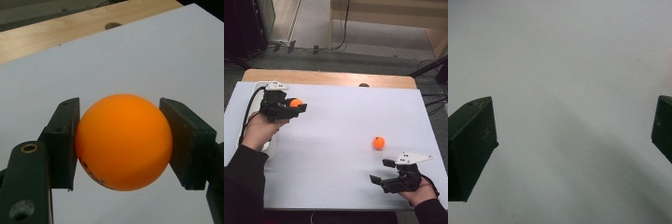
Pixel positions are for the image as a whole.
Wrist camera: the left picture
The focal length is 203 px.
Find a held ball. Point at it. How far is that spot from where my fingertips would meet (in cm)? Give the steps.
Where the fingertips would meet: pixel (116, 115), depth ~ 11.2 cm
Held ball: pixel (124, 141), depth ~ 8.0 cm
Ahead = object depth - fingertip depth = 8.0 - 11.2 = -3.2 cm
Right of the fingertips ~ 0.0 cm
Down from the fingertips ~ 1.0 cm
Straight-line distance = sqrt(ahead**2 + right**2 + down**2) = sqrt((-3.2)**2 + 0.0**2 + 1.0**2) = 3.4 cm
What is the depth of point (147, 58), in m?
0.369
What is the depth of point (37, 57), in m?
0.331
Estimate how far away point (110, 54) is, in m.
0.361
